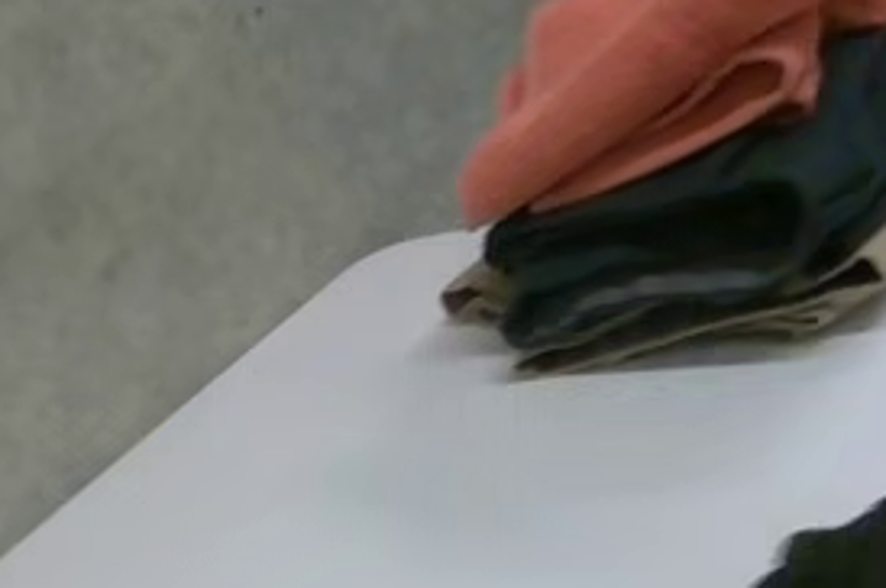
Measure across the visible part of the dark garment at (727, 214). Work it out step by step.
Physical span: about 6.9 cm
Opposite edges: (695, 156), (771, 295)
Span in pixels = sqrt((771 - 695)^2 + (295 - 156)^2) = 158 px
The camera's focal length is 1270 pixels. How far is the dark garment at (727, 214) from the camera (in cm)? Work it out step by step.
Distance from the camera = focal length * physical span / span in pixels = 1270 * 6.9 / 158 = 55.5 cm
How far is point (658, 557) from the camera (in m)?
0.472
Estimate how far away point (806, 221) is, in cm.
52.0
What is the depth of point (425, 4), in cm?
112.3
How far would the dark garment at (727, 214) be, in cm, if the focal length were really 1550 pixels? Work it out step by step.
Distance from the camera = focal length * physical span / span in pixels = 1550 * 6.9 / 158 = 67.7 cm
